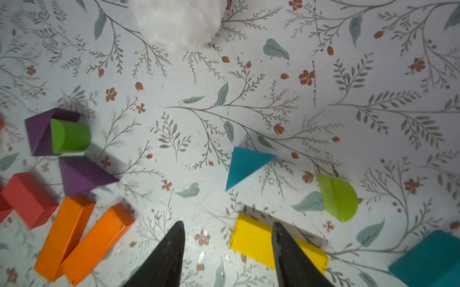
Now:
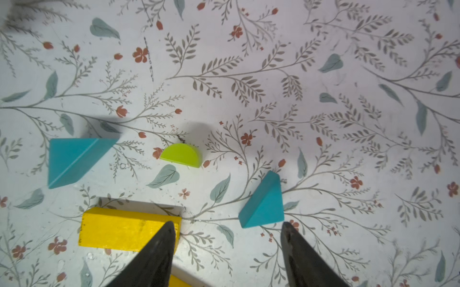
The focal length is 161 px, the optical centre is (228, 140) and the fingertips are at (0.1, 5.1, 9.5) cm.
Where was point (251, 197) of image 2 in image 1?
[408, 254]
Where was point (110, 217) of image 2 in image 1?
[262, 230]
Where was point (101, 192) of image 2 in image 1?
[247, 200]
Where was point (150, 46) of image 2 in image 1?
[317, 70]
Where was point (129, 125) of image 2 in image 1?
[283, 143]
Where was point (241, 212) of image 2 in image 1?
[393, 268]
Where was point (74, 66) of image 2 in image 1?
[244, 80]
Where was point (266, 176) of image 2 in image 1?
[433, 236]
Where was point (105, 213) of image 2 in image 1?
[259, 225]
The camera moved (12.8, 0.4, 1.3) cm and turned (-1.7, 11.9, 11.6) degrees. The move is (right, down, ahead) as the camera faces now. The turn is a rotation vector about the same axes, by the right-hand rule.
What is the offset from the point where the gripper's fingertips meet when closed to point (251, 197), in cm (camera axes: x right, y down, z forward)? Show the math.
In image 1: (408, 254)
Lens distortion: small
With the camera's turn undone = (408, 254) rotated by (1.7, -11.9, -11.6) degrees = (358, 200)
Shift in x = 358 - 251 = 107 px
Pixels from centre = 358 - 228 = 130 px
Depth = (focal length * move right - pixels from centre * move ahead) / shift = (161 * 12.8 - 130 * 1.3) / 107 = (2060.8 - 169) / 107 = 1891.8 / 107 = 17.7 cm
Right of the camera ≈ 2.6 cm
Down from the camera ≈ 5.8 cm
From the fingertips = (right, down, depth) - fingertips = (2.6, 5.8, 17.7) - (0.1, 5.1, 9.5) = (2.5, 0.7, 8.2) cm
Would the fingertips close on that exact spot? no
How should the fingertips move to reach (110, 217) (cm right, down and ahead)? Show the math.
In image 1: (262, 230)
Lens distortion: small
With the camera's turn undone = (262, 230) rotated by (1.7, -11.9, -11.6) degrees = (244, 216)
Shift in x = 244 - 110 = 134 px
Pixels from centre = 244 - 228 = 16 px
Depth = (focal length * move right - pixels from centre * move ahead) / shift = (161 * 12.8 - 16 * 1.3) / 134 = (2060.8 - 20.8) / 134 = 2040 / 134 = 15.2 cm
Right of the camera ≈ -11.2 cm
Down from the camera ≈ 6.8 cm
From the fingertips = (right, down, depth) - fingertips = (-11.2, 6.8, 15.2) - (0.1, 5.1, 9.5) = (-11.3, 1.7, 5.7) cm
Would the fingertips close on that exact spot? no
